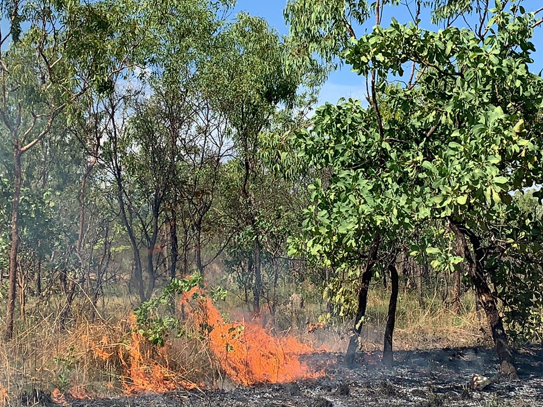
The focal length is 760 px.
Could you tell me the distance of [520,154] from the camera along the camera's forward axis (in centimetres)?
892

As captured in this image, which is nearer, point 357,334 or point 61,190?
point 357,334

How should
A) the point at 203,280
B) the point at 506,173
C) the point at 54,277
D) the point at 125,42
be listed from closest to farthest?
1. the point at 506,173
2. the point at 203,280
3. the point at 125,42
4. the point at 54,277

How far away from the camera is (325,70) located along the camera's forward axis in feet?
58.9

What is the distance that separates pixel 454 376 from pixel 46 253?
1147 centimetres

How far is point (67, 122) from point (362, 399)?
25.7 feet

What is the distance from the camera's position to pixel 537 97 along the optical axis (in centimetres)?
912

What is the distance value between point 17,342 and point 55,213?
910cm

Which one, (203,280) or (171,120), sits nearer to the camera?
(203,280)

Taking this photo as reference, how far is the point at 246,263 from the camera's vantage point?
63.7 ft

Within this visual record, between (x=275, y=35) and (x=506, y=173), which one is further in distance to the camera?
(x=275, y=35)

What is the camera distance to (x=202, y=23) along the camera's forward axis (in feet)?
51.8

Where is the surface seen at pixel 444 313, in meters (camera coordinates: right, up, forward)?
(3.70, -2.36, 16.10)

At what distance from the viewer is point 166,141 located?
1658cm

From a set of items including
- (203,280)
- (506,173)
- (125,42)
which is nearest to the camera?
(506,173)

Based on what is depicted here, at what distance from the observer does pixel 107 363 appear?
10677 millimetres

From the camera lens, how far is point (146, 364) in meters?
10.5

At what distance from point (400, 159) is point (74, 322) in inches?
225

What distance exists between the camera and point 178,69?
1576 centimetres

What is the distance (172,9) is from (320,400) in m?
9.68

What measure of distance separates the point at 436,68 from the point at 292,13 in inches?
124

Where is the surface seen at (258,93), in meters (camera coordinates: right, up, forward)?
(-0.27, 2.28, 15.68)

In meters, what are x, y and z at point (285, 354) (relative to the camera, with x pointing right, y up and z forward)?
(0.22, -2.36, 11.82)
